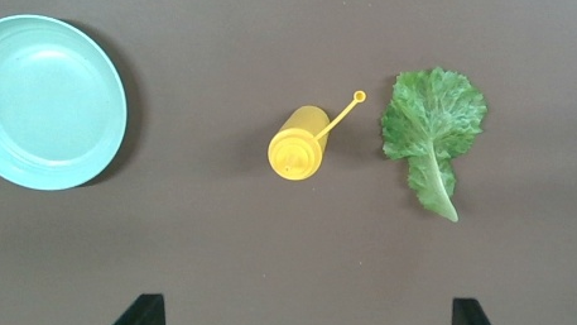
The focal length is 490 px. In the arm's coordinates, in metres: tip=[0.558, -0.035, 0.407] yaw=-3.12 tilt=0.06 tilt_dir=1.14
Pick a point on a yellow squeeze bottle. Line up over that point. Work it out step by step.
Yellow squeeze bottle: pixel (298, 144)
Spot straight below the gripper: (342, 122)
Error right in the image ≈ -0.033 m
Error up in the image ≈ 0.004 m
Image right, in the arm's axes = (cos(yaw), sin(yaw)) = (cos(-3.12), sin(-3.12)) = (-1.000, -0.022)
Image up, in the arm's axes = (-sin(yaw), cos(yaw)) = (0.022, -1.000)
Move = error right × image right + error up × image up = -0.033 × (-1.000, -0.022) + 0.004 × (0.022, -1.000) = (0.033, -0.003) m
Goal = tip + move = (0.558, -0.035) + (0.033, -0.003) = (0.591, -0.038) m
Length of the move = √(0.033² + (-0.003)²) = 0.033 m
Already lined up (within 0.02 m)? 0.033 ≥ 0.02, so no
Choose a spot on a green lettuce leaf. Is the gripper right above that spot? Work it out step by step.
Green lettuce leaf: pixel (436, 110)
Spot straight below the gripper: (342, 122)
Error right in the image ≈ 0.105 m
Error up in the image ≈ 0.015 m
Image right, in the arm's axes = (cos(yaw), sin(yaw)) = (cos(-3.12), sin(-3.12)) = (-1.000, -0.022)
Image up, in the arm's axes = (-sin(yaw), cos(yaw)) = (0.022, -1.000)
Move = error right × image right + error up × image up = 0.105 × (-1.000, -0.022) + 0.015 × (0.022, -1.000) = (-0.105, -0.017) m
Goal = tip + move = (0.558, -0.035) + (-0.105, -0.017) = (0.453, -0.052) m
Length of the move = √((-0.105)² + (-0.017)²) = 0.106 m
Lined up (within 0.02 m)? 0.106 ≥ 0.02, so no
